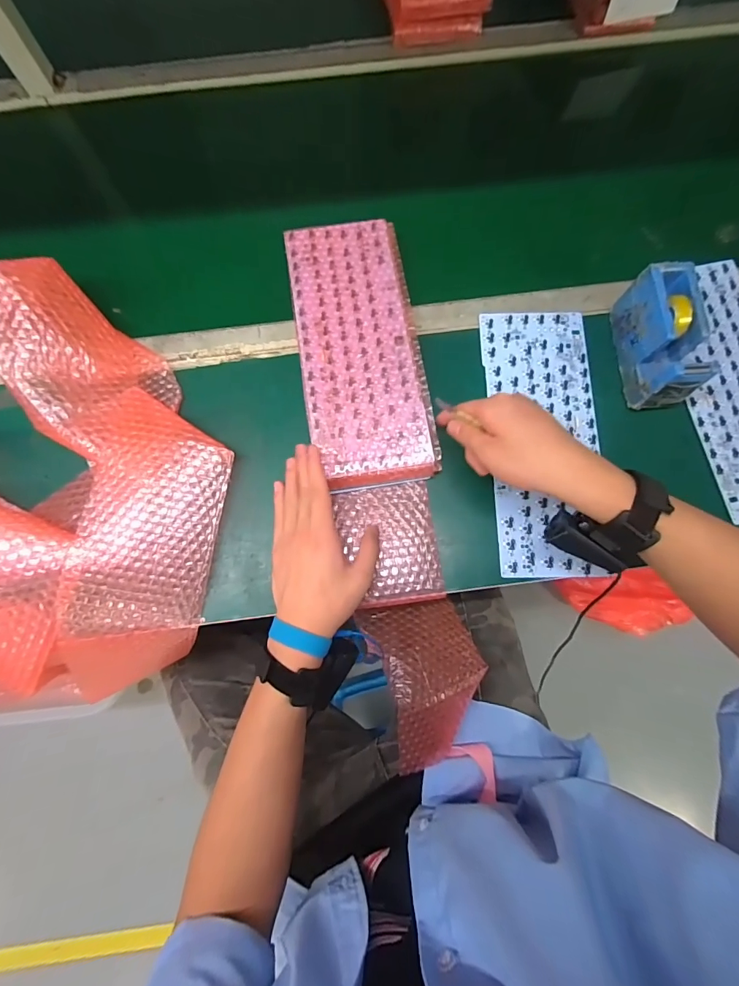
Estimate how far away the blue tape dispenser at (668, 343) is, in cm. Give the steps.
Endpoints: (649, 265), (676, 403)
Actual size ≈ 15.3 cm
Size in the image = sqrt((676 - 649)^2 + (403 - 265)^2) = 141 px
Focal length ≈ 420 px
Depth = focal length * actual size / size in the image = 420 * 15.3 / 141 = 45.6 cm
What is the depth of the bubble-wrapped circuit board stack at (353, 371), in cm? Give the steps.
Endpoints: (334, 225), (381, 483)
Actual size ≈ 29.9 cm
Size in the image = sqrt((381 - 334)^2 + (483 - 225)^2) = 262 px
Depth = focal length * actual size / size in the image = 420 * 29.9 / 262 = 47.9 cm
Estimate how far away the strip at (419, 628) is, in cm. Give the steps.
Endpoints: (362, 487), (442, 757)
Actual size ≈ 32.1 cm
Size in the image = sqrt((442 - 362)^2 + (757 - 487)^2) = 282 px
Depth = focal length * actual size / size in the image = 420 * 32.1 / 282 = 47.8 cm
